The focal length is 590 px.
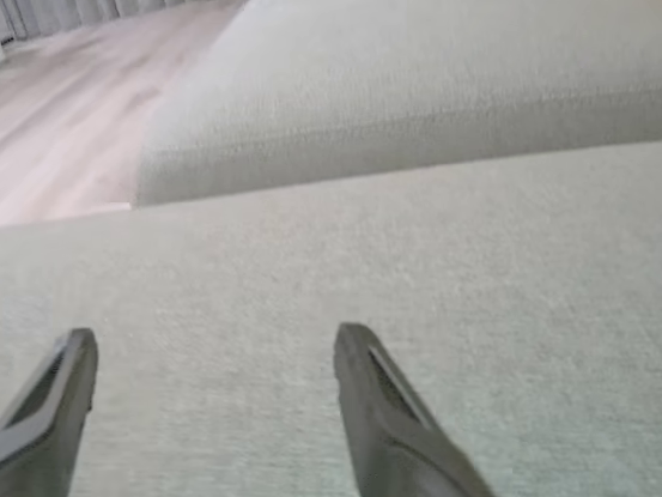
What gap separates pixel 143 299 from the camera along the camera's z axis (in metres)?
0.268

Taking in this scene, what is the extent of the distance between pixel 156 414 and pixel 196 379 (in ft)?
0.071

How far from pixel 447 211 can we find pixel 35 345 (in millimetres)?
209

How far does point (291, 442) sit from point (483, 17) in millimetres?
583

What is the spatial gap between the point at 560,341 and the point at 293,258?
0.120 m

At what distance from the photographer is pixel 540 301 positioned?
0.241 metres

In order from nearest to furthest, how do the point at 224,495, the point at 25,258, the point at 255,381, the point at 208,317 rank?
the point at 224,495, the point at 255,381, the point at 208,317, the point at 25,258

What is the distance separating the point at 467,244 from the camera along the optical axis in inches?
11.11

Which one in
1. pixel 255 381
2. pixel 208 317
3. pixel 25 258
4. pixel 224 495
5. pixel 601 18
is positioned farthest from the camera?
pixel 601 18

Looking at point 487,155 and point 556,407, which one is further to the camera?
point 487,155

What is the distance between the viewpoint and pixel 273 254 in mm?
295

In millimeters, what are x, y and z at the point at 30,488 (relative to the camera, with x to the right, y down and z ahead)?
(-45, 37, 81)

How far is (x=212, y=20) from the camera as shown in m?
2.853

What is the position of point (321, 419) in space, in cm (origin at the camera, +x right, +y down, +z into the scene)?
(-0.3, 5.7, 19.6)

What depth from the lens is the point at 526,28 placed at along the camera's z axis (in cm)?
62.1

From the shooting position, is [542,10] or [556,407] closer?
[556,407]

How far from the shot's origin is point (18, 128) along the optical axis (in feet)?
6.347

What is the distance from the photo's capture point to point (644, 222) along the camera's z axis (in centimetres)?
28.3

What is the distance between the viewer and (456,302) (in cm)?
24.5

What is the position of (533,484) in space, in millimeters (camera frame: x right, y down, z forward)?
(56, 66, 175)

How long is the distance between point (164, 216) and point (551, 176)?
0.696ft

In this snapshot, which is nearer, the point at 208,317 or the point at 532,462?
the point at 532,462

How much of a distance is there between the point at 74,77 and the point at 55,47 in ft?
3.194
